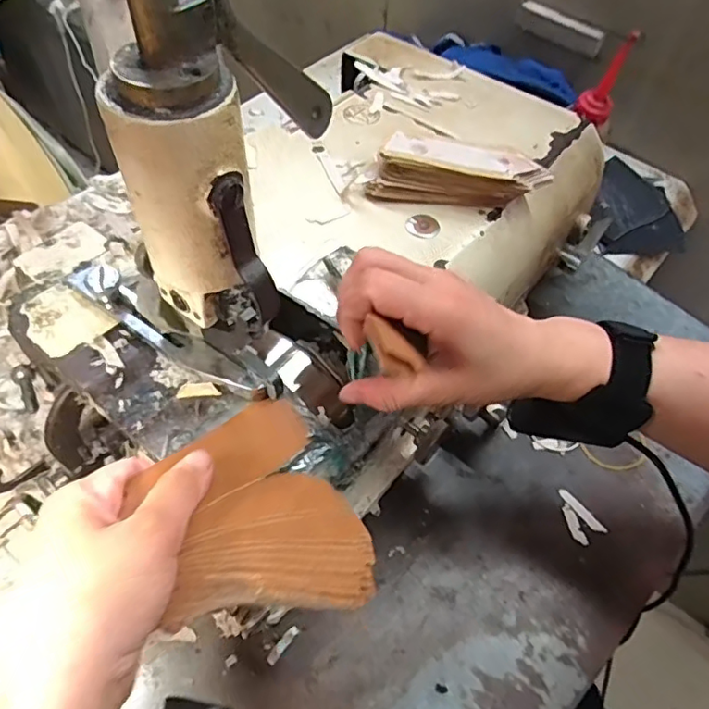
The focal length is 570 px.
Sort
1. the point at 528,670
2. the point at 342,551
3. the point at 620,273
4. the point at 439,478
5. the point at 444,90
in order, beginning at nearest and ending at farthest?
the point at 342,551 → the point at 528,670 → the point at 439,478 → the point at 444,90 → the point at 620,273

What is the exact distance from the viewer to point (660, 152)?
644 millimetres

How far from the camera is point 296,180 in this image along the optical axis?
1.419 ft

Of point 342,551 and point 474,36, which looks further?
point 474,36

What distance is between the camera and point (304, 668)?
0.37 m

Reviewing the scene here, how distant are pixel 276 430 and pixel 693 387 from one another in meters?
0.22

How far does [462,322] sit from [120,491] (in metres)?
0.18

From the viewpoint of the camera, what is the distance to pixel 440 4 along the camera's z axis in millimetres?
729

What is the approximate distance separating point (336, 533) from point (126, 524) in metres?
0.09

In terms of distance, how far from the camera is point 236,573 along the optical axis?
241mm

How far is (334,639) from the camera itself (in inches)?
14.89

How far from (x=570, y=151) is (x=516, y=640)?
0.38 m

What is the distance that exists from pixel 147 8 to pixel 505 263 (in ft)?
1.02

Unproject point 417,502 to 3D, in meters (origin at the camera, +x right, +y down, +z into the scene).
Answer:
(0.049, 0.113, 0.439)

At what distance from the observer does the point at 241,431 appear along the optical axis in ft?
1.01

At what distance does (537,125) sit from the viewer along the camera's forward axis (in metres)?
0.49

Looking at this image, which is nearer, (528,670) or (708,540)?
(528,670)

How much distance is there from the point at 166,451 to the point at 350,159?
26.8cm

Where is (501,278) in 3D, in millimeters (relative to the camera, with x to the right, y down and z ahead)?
(111, -58, 434)

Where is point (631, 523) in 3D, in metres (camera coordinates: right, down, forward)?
(0.210, 0.128, 0.433)

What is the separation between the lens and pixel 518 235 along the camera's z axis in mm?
436

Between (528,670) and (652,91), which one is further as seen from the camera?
(652,91)

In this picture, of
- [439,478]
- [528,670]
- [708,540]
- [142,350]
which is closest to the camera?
[142,350]
